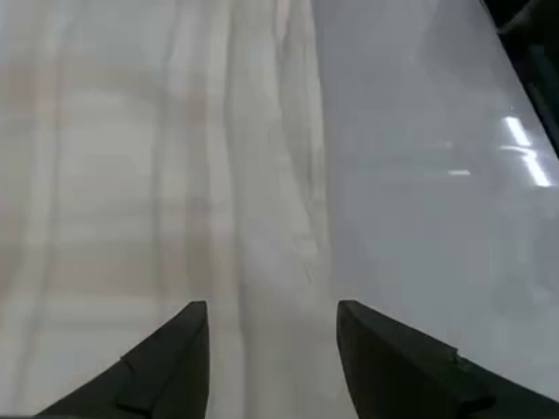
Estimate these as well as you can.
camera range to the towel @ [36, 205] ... 17 centimetres.
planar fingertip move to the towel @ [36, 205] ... 9 centimetres to the left and 1 centimetre up.
